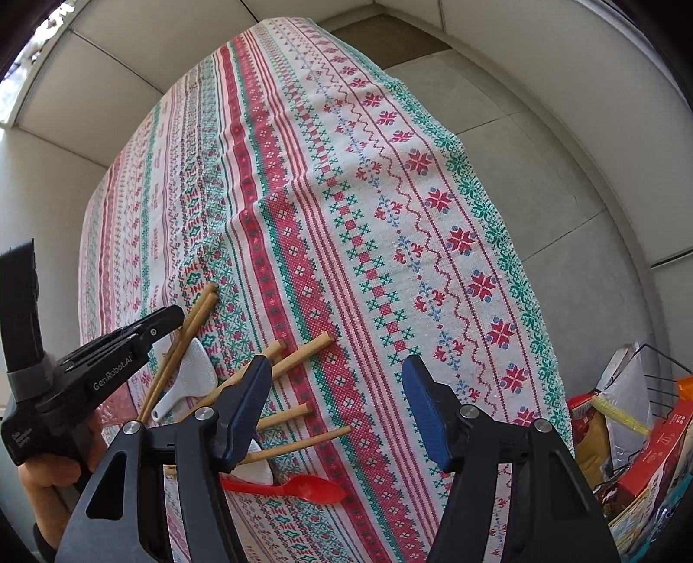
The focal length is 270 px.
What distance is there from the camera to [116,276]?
0.887 ft

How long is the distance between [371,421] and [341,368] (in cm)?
3.8

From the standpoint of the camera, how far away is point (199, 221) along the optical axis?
21.7 cm

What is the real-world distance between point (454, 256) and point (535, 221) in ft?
1.380

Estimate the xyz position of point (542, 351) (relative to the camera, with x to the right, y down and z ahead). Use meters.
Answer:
(0.120, 0.035, 0.120)

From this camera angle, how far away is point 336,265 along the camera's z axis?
165mm

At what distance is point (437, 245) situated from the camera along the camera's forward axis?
0.475 feet

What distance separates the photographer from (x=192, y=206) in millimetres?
227

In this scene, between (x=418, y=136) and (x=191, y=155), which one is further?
(x=191, y=155)

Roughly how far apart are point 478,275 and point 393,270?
0.166ft

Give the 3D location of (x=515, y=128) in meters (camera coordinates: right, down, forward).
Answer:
(0.401, -0.373, 0.418)

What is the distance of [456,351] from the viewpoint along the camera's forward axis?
0.446ft

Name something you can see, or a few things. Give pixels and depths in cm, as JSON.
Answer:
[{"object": "red plastic spoon", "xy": [302, 488], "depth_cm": 15.0}, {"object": "white rice paddle", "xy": [190, 381], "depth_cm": 19.3}]

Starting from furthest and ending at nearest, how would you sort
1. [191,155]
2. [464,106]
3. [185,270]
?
[464,106]
[191,155]
[185,270]

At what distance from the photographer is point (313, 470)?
0.155m

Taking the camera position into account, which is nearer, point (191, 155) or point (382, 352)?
point (382, 352)

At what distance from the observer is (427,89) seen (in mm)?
493

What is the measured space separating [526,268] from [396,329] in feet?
1.316
